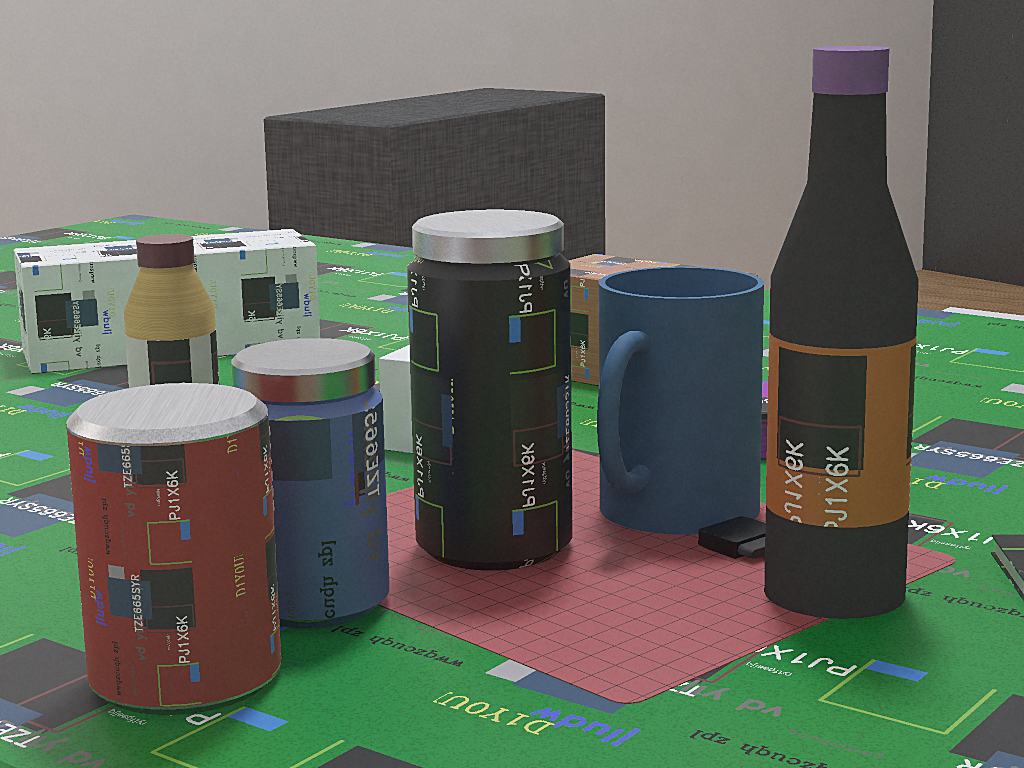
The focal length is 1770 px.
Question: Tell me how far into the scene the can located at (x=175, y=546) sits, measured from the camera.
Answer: That's 63.5 centimeters.

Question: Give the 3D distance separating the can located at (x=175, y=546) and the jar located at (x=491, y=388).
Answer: About 18.3 centimeters.

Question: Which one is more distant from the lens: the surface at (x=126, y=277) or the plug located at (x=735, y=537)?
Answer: It would be the surface at (x=126, y=277).

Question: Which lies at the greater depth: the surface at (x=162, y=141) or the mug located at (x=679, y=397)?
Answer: The surface at (x=162, y=141) lies farther out.

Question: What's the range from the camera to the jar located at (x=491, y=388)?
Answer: 76.8 centimeters.

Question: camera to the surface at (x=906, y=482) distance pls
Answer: Estimated at 73.3 centimeters.

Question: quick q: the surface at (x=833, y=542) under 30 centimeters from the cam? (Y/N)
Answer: N

